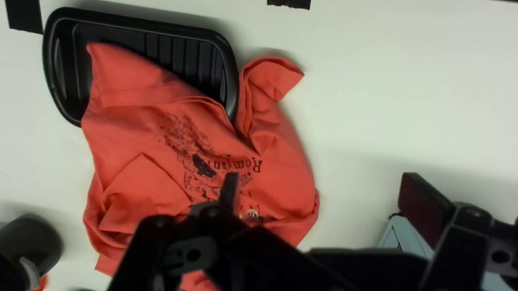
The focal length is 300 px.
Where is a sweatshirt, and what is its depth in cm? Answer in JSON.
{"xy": [279, 166], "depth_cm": 39.5}
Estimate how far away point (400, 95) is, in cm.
36.7
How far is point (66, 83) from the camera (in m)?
0.401
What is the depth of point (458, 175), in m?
0.397
